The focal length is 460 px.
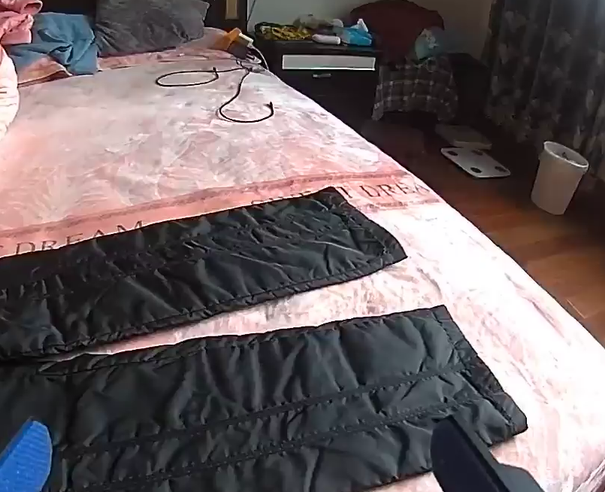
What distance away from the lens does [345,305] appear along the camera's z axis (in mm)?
571

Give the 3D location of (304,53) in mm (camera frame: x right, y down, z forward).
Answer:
(24, -798, 1808)

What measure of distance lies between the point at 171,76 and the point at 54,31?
511 millimetres

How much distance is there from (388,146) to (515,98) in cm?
112.3

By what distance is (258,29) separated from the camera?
1896 mm

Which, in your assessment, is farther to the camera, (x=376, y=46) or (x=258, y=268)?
(x=376, y=46)

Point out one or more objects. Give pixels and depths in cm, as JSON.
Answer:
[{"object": "white bin", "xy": [559, 176], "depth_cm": 178.4}]

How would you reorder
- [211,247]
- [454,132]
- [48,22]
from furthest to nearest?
1. [454,132]
2. [48,22]
3. [211,247]

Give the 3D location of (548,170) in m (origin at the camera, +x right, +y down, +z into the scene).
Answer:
(1.089, -0.351, 1.819)

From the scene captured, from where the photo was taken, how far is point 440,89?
7.544 feet

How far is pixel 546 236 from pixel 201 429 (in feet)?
5.69

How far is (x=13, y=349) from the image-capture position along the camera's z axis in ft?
1.35

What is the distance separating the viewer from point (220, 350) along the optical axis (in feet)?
1.53

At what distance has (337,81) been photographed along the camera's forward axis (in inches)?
75.57

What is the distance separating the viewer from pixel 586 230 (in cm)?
182.4

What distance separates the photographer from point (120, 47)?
1.45m

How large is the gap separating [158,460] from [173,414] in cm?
5.1

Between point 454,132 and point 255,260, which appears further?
point 454,132
